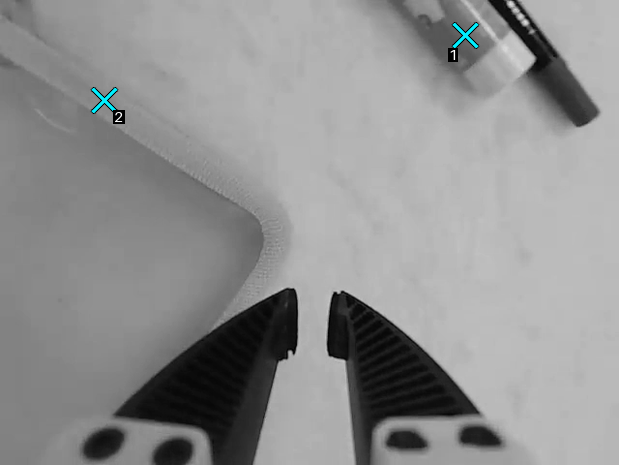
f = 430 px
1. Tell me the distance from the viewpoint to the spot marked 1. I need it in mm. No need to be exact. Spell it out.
one hundred forty-five millimetres
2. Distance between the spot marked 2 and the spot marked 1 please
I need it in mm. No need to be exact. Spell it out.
one hundred twenty-nine millimetres
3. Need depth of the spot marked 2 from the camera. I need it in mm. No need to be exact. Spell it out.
one hundred sixty millimetres
